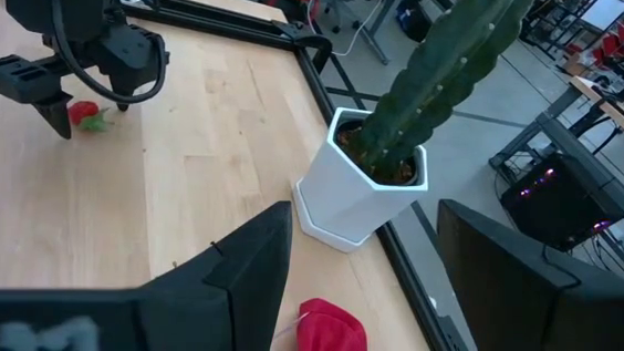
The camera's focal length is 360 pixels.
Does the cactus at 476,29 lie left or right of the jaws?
Right
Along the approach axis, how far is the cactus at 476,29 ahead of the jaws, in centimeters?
About 23 cm
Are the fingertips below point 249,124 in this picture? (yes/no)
Yes
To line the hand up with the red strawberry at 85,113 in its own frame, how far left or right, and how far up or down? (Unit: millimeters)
Left 290 mm and down 44 mm
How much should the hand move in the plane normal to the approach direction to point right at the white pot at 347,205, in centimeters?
Right 1 cm and down 14 cm
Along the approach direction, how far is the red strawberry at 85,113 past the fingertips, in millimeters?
About 300 mm
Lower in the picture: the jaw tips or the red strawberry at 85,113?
The jaw tips
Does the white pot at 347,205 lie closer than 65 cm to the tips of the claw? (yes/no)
Yes
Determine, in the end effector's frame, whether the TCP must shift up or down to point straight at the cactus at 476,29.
Up
